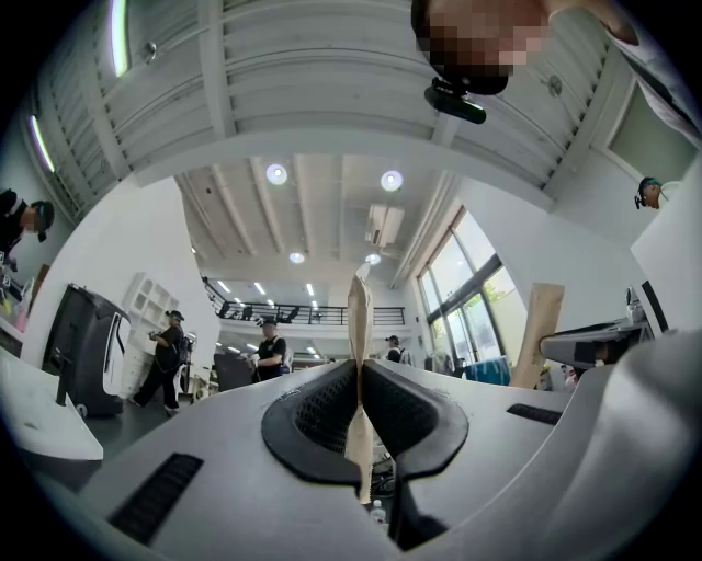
### The spot at pixel (421, 254) is it farther from camera than the spot at pixel (299, 232)?
No.

### What distance is the spot at pixel (332, 293) from the camera at? Answer in feet.
It's roughly 21.7 ft from the lens.

### Give me the depth of the spot at pixel (475, 343). Answer in feet.
It's roughly 10.7 ft from the lens.

### Give me the range from the camera to the spot at pixel (253, 253). Answer in feet.
22.1 ft, roughly.

### What's the distance from my viewpoint to the spot at pixel (361, 180)? Answer in feet.
Approximately 14.6 ft.

### Let me know the depth of the spot at pixel (411, 210). Answer in feet.
Looks like 16.9 ft.

### If you stretched a string from the spot at pixel (411, 210) straight to the spot at pixel (253, 253), how long would it be? Answer in feet.
Around 22.0 ft, point to point.

